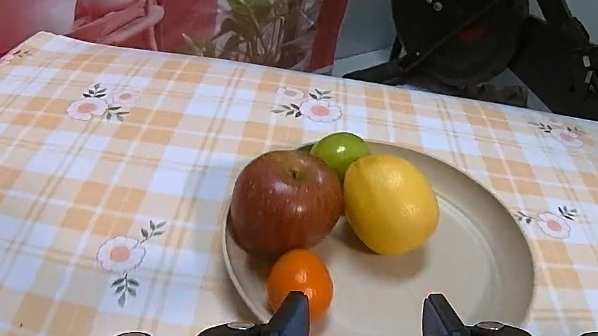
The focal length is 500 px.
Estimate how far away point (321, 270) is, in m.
0.262
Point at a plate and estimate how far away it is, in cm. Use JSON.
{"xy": [476, 257], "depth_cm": 32.9}
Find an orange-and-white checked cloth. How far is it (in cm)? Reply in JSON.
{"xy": [80, 168], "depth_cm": 32.7}
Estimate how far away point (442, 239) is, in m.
0.336
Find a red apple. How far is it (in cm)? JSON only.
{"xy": [285, 203], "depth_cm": 26.5}
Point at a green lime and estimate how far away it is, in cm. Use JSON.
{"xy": [340, 147], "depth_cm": 32.4}
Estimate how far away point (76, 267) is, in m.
0.263
